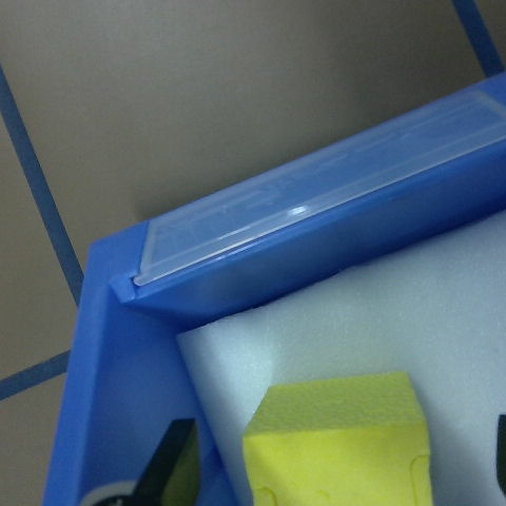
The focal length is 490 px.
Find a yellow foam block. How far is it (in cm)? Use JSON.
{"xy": [342, 442], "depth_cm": 15.6}
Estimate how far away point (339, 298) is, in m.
0.22
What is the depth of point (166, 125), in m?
0.26
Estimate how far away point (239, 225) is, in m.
0.19
